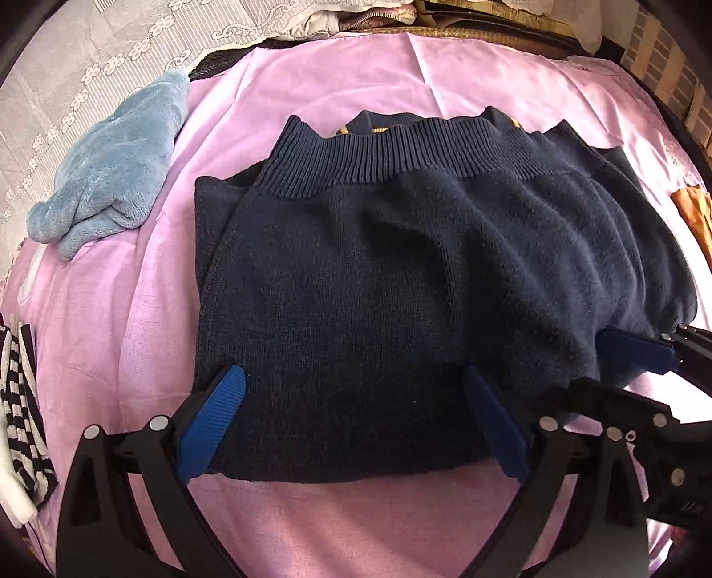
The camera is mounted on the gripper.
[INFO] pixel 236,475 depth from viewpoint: 9.3 cm
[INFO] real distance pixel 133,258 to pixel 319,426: 20.2 cm
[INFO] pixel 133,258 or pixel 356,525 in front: pixel 356,525
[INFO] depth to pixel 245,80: 28.0 cm
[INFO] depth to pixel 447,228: 11.5 cm
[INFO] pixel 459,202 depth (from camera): 11.7 cm
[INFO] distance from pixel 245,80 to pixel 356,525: 47.4 cm
